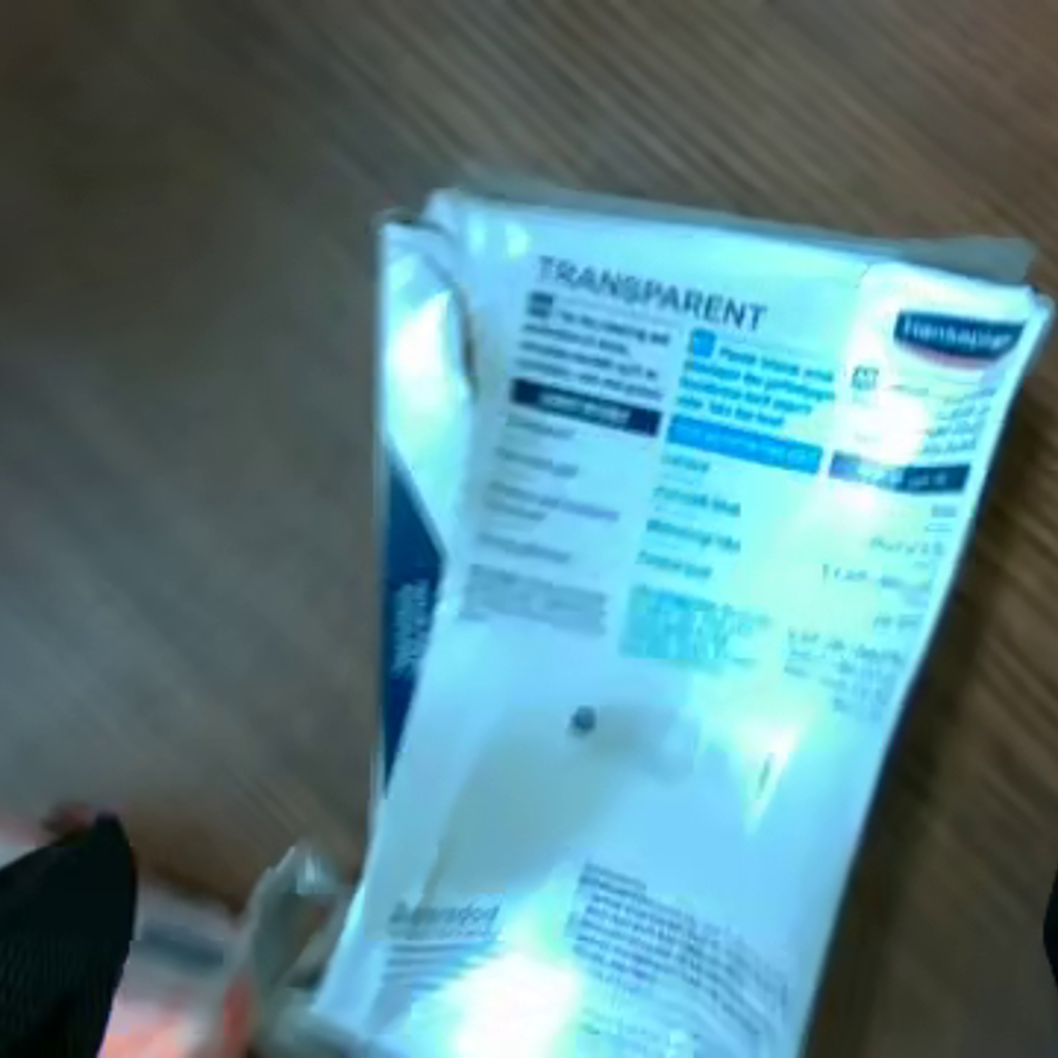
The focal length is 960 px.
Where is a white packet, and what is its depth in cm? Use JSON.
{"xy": [674, 677], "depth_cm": 11.2}
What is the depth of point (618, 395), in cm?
11.7
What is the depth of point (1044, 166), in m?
0.133
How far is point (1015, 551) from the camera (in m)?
0.132
